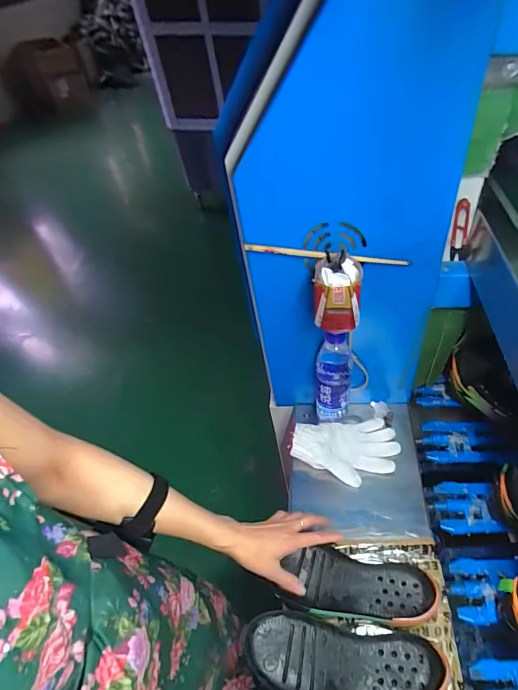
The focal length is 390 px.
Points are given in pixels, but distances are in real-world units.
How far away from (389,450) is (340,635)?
320 mm

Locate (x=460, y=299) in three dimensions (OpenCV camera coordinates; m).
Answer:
(0.319, -0.062, 0.572)

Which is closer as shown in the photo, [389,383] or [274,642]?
[274,642]

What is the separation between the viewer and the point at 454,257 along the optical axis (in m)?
0.573

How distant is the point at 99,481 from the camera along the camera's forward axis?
16.74 inches

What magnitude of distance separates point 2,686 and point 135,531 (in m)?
0.271

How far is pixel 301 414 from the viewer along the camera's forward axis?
0.782 meters

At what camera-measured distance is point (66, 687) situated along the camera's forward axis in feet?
0.826

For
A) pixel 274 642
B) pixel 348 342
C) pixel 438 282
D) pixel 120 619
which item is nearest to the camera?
pixel 120 619

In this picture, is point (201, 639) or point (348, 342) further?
point (348, 342)

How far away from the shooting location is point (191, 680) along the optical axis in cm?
41.6

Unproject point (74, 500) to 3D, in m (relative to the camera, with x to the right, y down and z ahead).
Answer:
(-0.180, 0.170, 0.425)

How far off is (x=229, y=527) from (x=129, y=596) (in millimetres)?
150

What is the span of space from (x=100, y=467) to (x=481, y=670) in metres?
0.568

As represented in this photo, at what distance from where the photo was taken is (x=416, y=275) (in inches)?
22.69

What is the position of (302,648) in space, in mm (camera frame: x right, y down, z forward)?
(62, 413, 461)

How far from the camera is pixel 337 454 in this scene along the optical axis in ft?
2.224

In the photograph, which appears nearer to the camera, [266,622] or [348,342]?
[266,622]

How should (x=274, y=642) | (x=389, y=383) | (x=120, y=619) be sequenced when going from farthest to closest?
(x=389, y=383)
(x=274, y=642)
(x=120, y=619)

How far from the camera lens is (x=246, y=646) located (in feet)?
1.543

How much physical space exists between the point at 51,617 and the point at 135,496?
0.220 metres

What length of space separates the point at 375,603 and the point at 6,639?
18.10 inches

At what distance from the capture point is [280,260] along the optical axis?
59.4 centimetres
